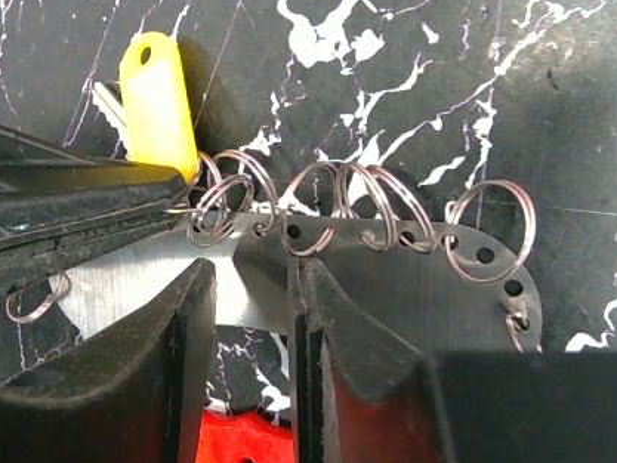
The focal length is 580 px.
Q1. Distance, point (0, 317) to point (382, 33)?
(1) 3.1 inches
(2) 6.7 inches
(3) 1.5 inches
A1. (2)

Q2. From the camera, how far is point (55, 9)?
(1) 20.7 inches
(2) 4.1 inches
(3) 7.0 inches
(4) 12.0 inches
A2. (3)

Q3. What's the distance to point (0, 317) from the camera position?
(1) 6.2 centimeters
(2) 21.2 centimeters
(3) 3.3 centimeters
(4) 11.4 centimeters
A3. (2)

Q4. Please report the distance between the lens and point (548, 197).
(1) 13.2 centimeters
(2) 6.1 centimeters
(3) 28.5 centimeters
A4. (1)

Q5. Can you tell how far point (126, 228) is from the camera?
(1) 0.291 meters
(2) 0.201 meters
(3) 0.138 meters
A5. (3)

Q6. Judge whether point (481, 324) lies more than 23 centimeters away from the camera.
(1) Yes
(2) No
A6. (2)

